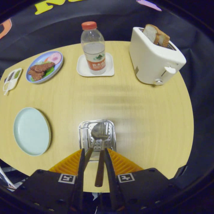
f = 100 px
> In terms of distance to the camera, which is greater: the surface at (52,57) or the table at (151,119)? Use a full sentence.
Looking at the surface at (52,57) and the table at (151,119), the one further back is the surface at (52,57).
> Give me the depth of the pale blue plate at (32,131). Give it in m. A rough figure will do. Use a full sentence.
The estimated depth of the pale blue plate at (32,131) from the camera is 0.26 m.
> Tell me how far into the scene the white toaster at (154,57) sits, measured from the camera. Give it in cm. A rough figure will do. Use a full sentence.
The white toaster at (154,57) has a depth from the camera of 18 cm.
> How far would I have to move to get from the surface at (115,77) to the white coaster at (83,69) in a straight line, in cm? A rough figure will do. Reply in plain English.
Straight-line distance, the surface at (115,77) to the white coaster at (83,69): 12 cm.
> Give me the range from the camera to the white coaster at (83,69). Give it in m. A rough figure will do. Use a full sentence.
From the viewpoint of this photo, the white coaster at (83,69) is 0.33 m away.
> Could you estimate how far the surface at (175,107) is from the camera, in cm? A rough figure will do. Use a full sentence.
In camera coordinates, the surface at (175,107) has a depth of 30 cm.
